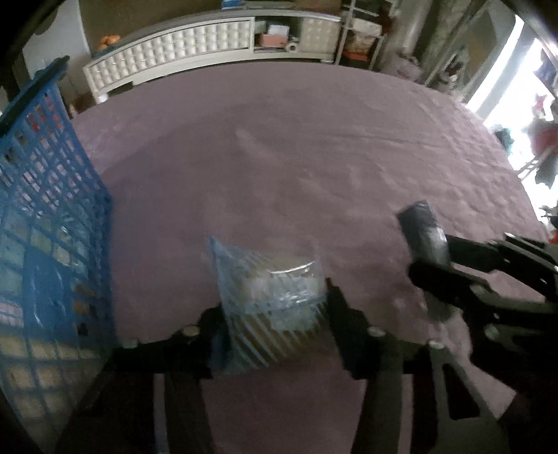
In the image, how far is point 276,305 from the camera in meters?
0.092

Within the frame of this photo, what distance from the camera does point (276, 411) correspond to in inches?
3.65

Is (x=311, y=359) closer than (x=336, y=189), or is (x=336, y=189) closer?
(x=311, y=359)

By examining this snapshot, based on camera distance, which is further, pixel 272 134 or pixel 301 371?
pixel 272 134

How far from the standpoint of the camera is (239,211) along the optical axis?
0.141 metres

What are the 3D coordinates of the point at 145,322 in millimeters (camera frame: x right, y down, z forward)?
(-85, 54, 105)

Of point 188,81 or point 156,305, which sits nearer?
point 156,305

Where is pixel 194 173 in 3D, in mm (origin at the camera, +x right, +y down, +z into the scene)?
(-68, -47, 150)

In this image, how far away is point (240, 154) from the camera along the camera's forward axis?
161 millimetres

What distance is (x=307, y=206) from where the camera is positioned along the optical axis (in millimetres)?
146

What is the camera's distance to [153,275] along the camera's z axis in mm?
118

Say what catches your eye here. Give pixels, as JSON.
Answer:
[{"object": "blue lattice basket", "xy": [52, 217]}, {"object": "clear-wrapped snack bag", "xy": [270, 311]}]

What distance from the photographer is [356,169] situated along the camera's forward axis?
0.166 metres

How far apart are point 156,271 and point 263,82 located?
9.28 inches

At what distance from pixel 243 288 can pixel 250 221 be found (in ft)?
0.184

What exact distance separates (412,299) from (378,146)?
0.143 meters

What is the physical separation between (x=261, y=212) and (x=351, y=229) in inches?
2.45

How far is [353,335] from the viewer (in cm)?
7.3
